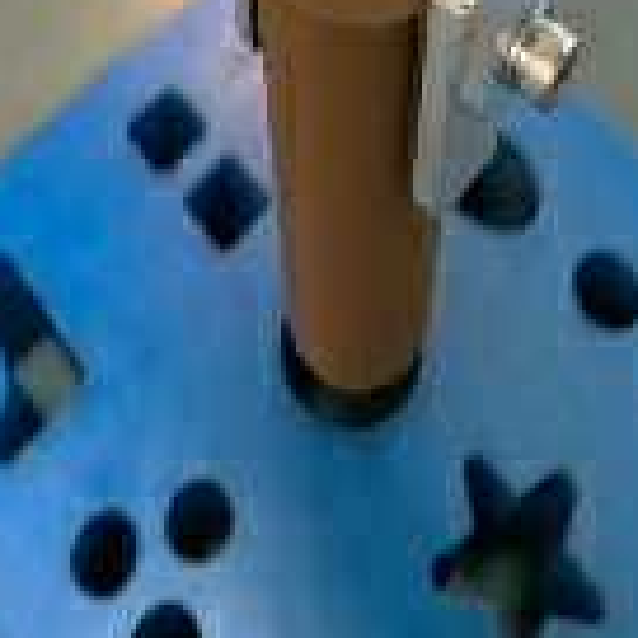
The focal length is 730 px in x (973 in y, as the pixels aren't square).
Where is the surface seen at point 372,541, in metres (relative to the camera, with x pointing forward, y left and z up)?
(0.205, -0.015, -0.045)

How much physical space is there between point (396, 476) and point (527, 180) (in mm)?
94

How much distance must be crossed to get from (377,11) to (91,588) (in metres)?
0.16

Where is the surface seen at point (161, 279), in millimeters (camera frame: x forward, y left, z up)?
(234, 50, 10)

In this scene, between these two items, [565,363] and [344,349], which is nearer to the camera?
[344,349]

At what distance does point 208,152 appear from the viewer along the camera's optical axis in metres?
0.25

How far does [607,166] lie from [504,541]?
10.1 cm

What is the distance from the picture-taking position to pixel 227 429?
0.710ft

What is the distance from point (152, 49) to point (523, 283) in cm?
14.7

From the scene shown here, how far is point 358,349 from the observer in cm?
17.2

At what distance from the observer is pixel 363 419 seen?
0.21 m

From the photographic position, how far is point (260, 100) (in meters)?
0.26

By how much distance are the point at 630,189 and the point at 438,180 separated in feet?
0.48

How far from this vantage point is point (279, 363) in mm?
224

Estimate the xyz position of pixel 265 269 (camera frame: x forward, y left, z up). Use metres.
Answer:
(0.234, 0.017, 0.012)

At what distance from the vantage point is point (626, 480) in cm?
21.0

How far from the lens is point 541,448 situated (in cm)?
21.4

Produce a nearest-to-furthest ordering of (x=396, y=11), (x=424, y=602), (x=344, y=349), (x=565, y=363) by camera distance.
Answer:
(x=396, y=11)
(x=344, y=349)
(x=424, y=602)
(x=565, y=363)

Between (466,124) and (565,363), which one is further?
(565,363)

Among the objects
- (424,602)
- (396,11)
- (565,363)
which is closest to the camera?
(396,11)

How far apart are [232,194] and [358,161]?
13.5 centimetres

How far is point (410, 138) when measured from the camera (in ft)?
0.42
